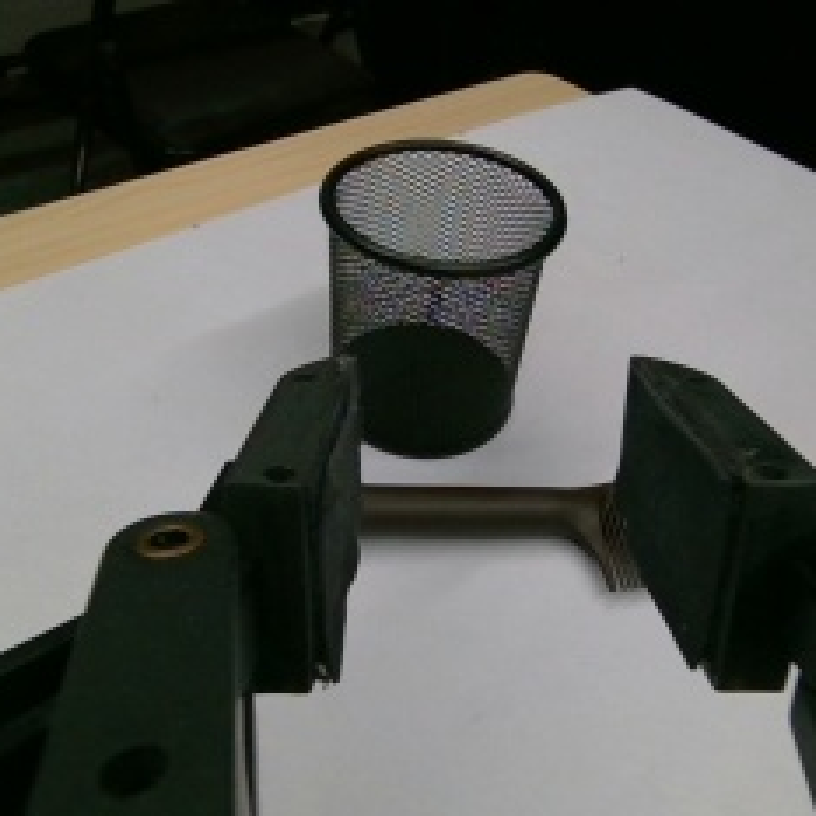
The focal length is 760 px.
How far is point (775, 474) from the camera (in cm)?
7.8
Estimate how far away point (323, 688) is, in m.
0.25
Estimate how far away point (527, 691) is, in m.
0.25
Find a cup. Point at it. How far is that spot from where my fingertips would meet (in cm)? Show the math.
Where the fingertips would meet: pixel (512, 434), depth ~ 11.2 cm
Cup: pixel (446, 218), depth ~ 32.6 cm
Forward = object depth - fingertip depth = 32.6 - 11.2 = 21.4 cm
Right of the fingertips ~ -0.9 cm
Down from the fingertips ~ -8.9 cm
Straight-line distance = sqrt(forward**2 + right**2 + down**2) = sqrt(21.4**2 + (-0.9)**2 + (-8.9)**2) = 23.2 cm
